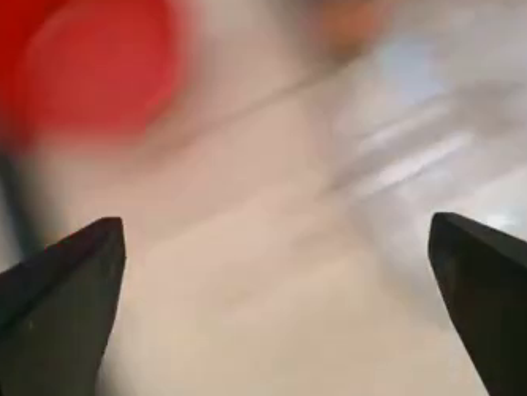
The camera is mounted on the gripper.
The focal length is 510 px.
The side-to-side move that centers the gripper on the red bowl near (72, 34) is 103 mm left.
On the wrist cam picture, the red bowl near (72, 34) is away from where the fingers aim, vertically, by 11 mm up.
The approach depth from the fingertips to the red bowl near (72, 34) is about 213 mm.
